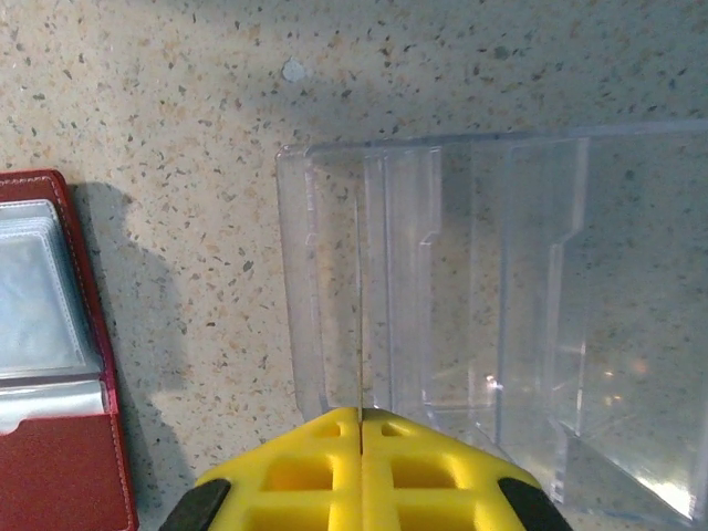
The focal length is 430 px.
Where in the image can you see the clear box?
[498,277]

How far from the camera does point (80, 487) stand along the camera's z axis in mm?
187

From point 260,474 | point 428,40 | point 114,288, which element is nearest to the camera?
point 260,474

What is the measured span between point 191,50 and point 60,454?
0.570 feet

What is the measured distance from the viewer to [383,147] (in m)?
0.155

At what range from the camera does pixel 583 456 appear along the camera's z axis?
0.179 m

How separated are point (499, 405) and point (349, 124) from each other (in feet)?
0.410

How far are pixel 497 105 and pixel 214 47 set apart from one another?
101 mm

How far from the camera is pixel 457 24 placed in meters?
0.144

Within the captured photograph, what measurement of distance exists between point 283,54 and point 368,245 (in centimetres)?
7.3

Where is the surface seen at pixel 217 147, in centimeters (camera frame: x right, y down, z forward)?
(-5.1, -4.5, 15.8)

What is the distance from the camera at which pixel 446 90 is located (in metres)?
0.149

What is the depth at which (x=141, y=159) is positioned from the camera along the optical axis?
0.160m

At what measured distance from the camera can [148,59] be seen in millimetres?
152

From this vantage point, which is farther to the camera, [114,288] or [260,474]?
[114,288]

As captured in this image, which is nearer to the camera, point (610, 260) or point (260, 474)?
point (260, 474)

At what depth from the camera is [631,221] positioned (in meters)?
0.156

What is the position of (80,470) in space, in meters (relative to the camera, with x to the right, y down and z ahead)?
(-0.119, 0.087, 0.185)
